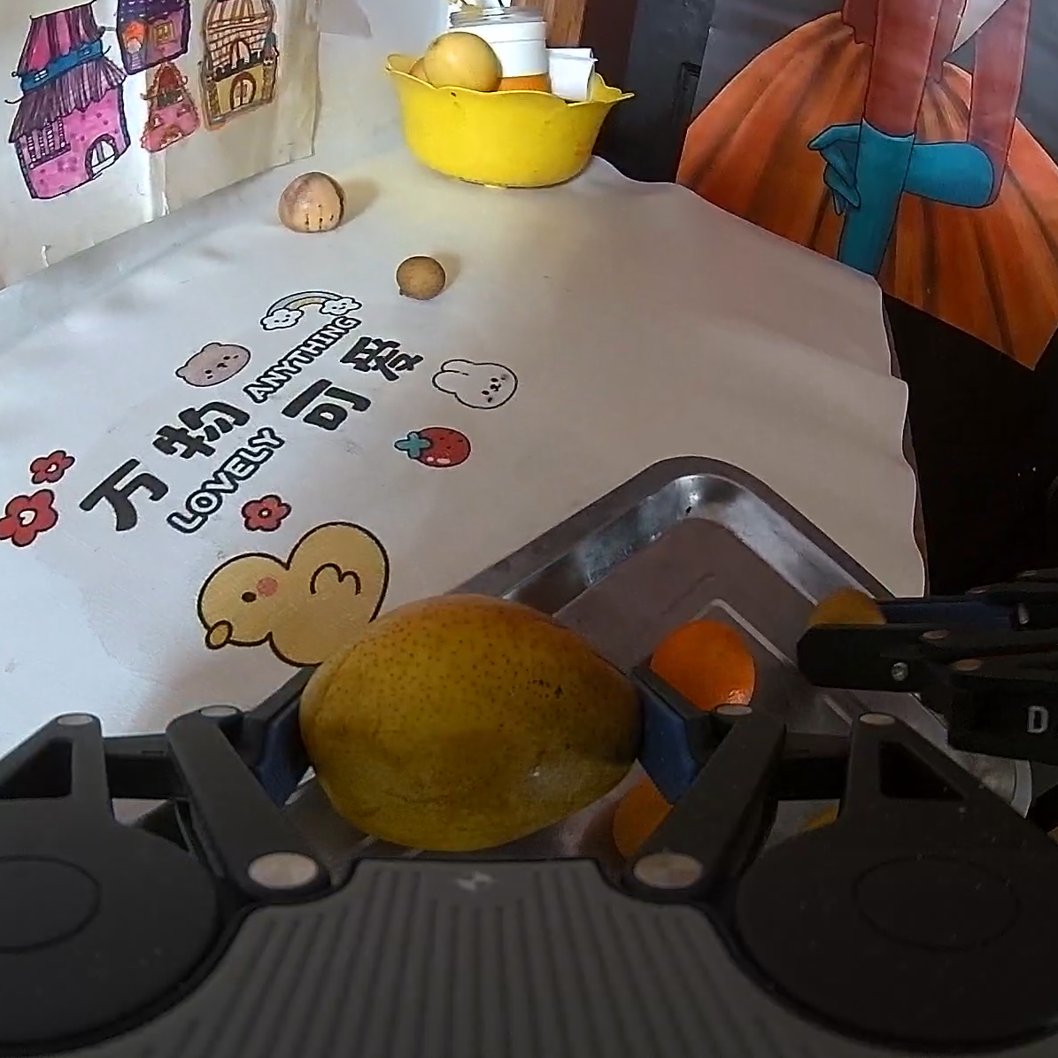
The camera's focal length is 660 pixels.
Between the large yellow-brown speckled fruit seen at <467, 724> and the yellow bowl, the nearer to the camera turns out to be the large yellow-brown speckled fruit.
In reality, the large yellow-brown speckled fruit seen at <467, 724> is 0.056 m wide.
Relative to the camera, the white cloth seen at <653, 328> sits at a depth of 0.376 m.
